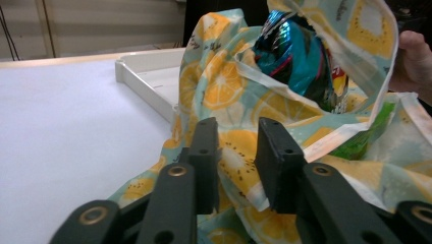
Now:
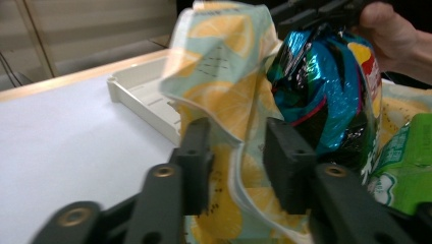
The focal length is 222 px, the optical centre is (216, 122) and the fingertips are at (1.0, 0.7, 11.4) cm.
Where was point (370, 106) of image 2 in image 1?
[330, 79]
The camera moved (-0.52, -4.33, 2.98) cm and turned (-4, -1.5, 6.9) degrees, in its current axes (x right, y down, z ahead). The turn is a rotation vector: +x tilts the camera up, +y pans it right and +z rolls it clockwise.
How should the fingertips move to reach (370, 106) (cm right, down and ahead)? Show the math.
Match in image 1: (330, 79)
Lens distortion: small
Without the rotation = (330, 79) rotated by (4, 1.5, -6.9) degrees = (332, 48)
Parallax in y = 48 - 106 = -58 px
Pixels from centre = 48 - 122 = -74 px
Depth = (focal length × move down - pixels from centre × move ahead) / parallax = (222 × (-4.33) - (-74) × 2.98) / (-58) = (-961.26 - (-220.52)) / (-58) = -740.74 / (-58) = 12.8 cm
Right of the camera = (x - centre x) × depth / focal length = (370 - 216) × 12.8 / 222 = 8.9 cm
Down from the camera = (y - centre y) × depth / focal length = (106 - 122) × 12.8 / 222 = -0.9 cm
Offset = (right, down, depth) - fingertips = (8.9, -0.9, 12.8) - (1.0, 0.7, 11.4) = (7.9, -1.6, 1.4) cm
Between the fingers? no
